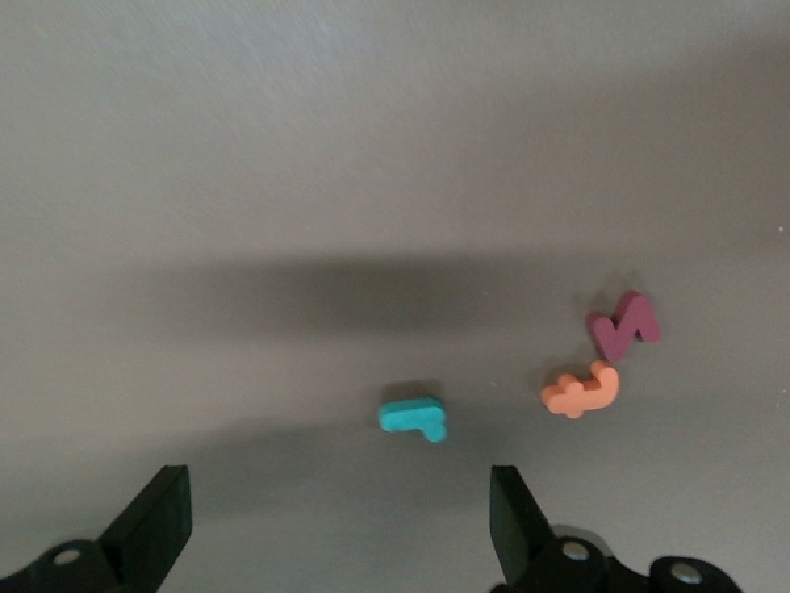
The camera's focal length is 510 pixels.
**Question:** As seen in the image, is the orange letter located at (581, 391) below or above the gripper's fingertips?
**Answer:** Above.

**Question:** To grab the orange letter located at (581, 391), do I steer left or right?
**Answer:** Right.

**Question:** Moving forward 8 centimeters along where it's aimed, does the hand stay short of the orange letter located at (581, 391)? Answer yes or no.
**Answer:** No.

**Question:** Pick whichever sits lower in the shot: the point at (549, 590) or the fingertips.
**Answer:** The point at (549, 590).

